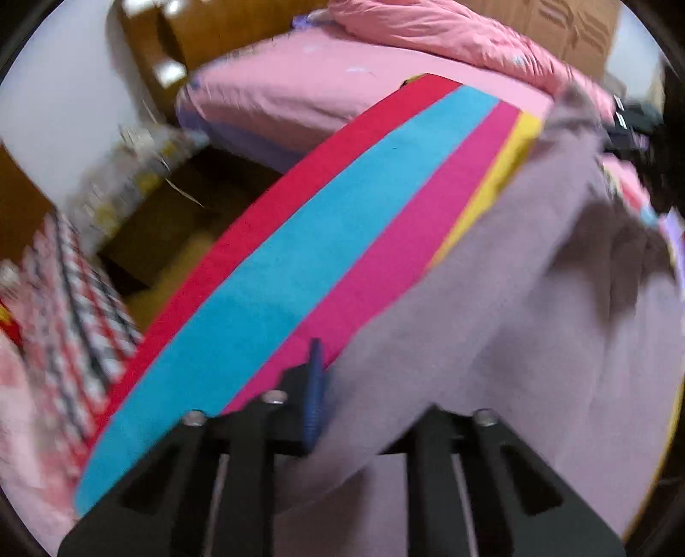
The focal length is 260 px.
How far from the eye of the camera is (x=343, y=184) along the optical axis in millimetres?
215

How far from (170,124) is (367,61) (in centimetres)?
79.2

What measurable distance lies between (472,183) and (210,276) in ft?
0.791

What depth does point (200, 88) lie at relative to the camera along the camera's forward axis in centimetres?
59.0

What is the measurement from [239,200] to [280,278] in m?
0.971

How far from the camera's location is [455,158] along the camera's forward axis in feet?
0.747

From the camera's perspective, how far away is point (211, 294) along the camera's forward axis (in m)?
0.178

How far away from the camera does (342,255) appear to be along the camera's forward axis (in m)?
0.184

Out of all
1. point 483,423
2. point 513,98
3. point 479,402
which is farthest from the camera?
point 513,98

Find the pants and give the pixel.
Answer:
[492, 300]

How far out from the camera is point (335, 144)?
0.244 metres

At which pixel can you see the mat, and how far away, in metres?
(257,279), 0.180 metres

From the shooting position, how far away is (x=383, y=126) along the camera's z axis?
0.255 meters

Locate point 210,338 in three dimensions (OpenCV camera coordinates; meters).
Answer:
(-0.089, 0.038, 0.163)

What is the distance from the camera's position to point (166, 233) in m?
0.811

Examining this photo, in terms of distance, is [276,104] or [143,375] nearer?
[143,375]

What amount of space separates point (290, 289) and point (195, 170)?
89.5cm

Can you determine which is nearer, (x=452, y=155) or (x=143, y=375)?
(x=143, y=375)

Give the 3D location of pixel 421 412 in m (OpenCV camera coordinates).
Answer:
(0.026, 0.043, 0.076)
